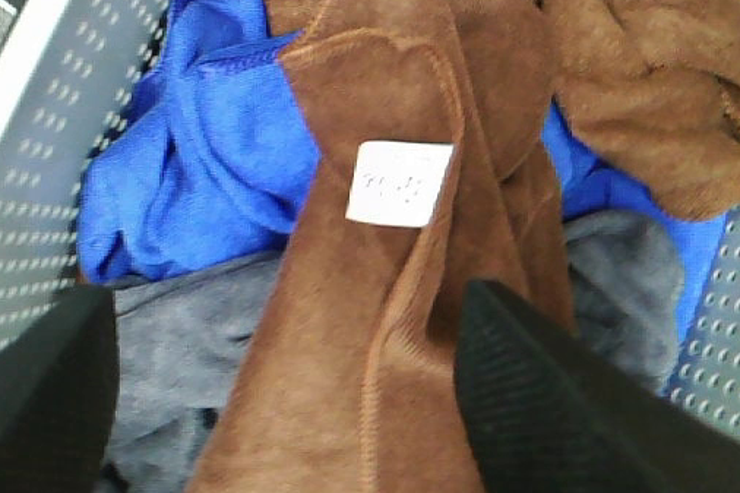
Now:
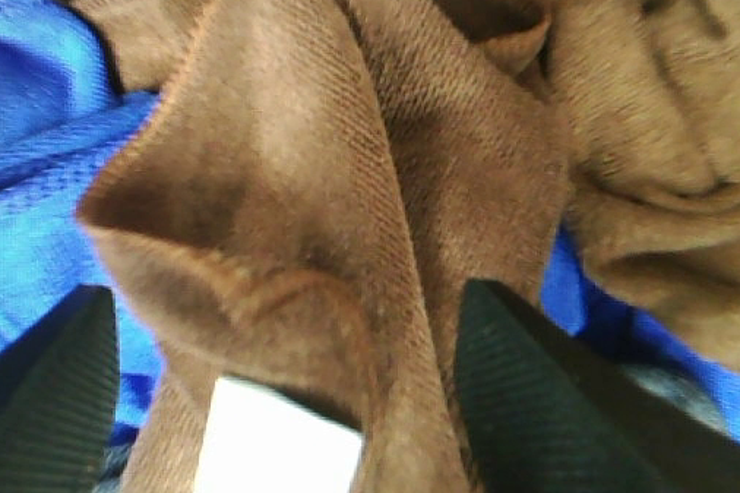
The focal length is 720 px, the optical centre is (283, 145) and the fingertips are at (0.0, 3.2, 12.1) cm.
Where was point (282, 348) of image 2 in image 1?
[405, 105]
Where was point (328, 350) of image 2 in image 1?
[431, 101]
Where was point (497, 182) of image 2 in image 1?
[517, 57]
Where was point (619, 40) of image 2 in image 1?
out of view
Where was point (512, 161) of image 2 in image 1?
[525, 45]
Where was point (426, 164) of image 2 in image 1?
[475, 51]
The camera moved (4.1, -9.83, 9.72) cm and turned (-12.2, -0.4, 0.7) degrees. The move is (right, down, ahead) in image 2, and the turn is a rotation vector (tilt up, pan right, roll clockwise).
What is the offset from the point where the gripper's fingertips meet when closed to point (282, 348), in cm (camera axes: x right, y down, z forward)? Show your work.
Match in image 1: (405, 105)
Lens distortion: small
Without the rotation = (405, 105) rotated by (12.2, 0.4, -0.7) degrees = (413, -55)
Shift in y = -55 - 348 = -403 px
Pixels from centre = -55 - 145 = -200 px
Depth = (focal length * move down - pixels from centre * move ahead) / shift = (720 * (-9.83) - (-200) * 9.72) / (-403) = (-7077.6 - (-1944)) / (-403) = -5133.6 / (-403) = 12.7 cm
Right of the camera = (x - centre x) * depth / focal length = (282 - 283) * 12.7 / 720 = 0.0 cm
Down from the camera = (y - centre y) * depth / focal length = (348 - 145) * 12.7 / 720 = 3.6 cm
From the fingertips = (right, down, depth) - fingertips = (0.0, 3.6, 12.7) - (0.0, 3.2, 12.1) = (0.0, 0.4, 0.6) cm
Would the fingertips close on that exact spot? maybe
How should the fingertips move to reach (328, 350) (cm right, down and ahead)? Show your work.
Match in image 1: (431, 101)
Lens distortion: small
Without the rotation = (431, 101) rotated by (12.2, 0.4, -0.7) degrees = (440, -59)
Shift in y = -59 - 350 = -409 px
Pixels from centre = -59 - 145 = -204 px
Depth = (focal length * move down - pixels from centre * move ahead) / shift = (720 * (-9.83) - (-204) * 9.72) / (-409) = (-7077.6 - (-1982.88)) / (-409) = -5094.72 / (-409) = 12.5 cm
Right of the camera = (x - centre x) * depth / focal length = (328 - 283) * 12.5 / 720 = 0.8 cm
Down from the camera = (y - centre y) * depth / focal length = (350 - 145) * 12.5 / 720 = 3.6 cm
From the fingertips = (right, down, depth) - fingertips = (0.8, 3.6, 12.5) - (0.0, 3.2, 12.1) = (0.8, 0.4, 0.4) cm
Would the fingertips close on that exact spot? yes
